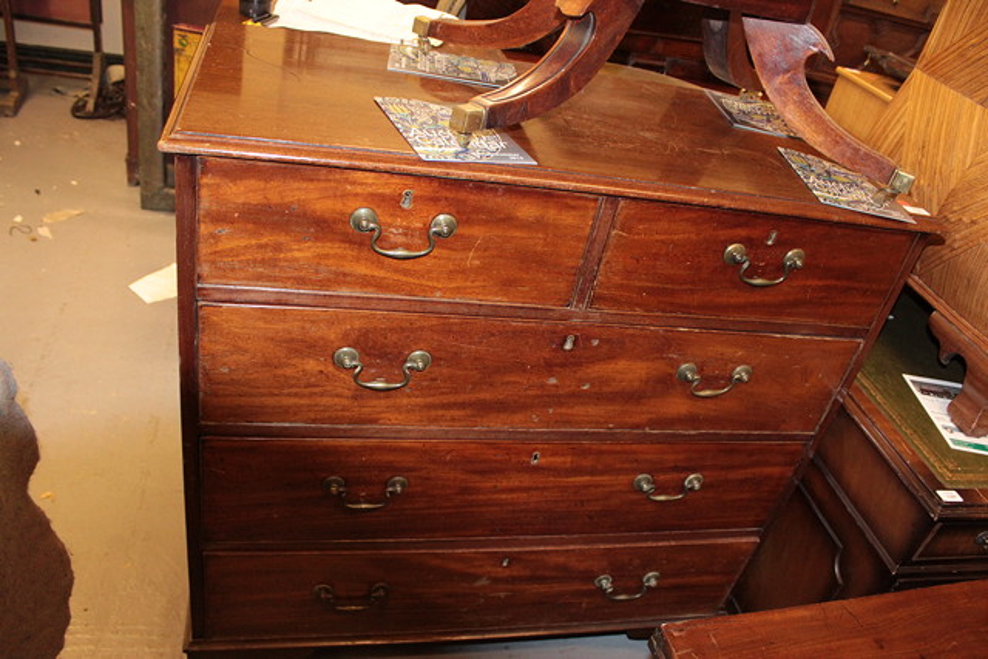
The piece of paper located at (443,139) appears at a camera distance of 1.40 m.
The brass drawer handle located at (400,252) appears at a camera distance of 1.40 m.
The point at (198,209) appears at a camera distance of 1.33 m.
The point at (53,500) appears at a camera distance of 2.06 m.
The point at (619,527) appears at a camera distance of 1.80 m.
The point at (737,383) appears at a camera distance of 1.65 m.
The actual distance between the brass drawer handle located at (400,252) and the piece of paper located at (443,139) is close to 0.14 m.
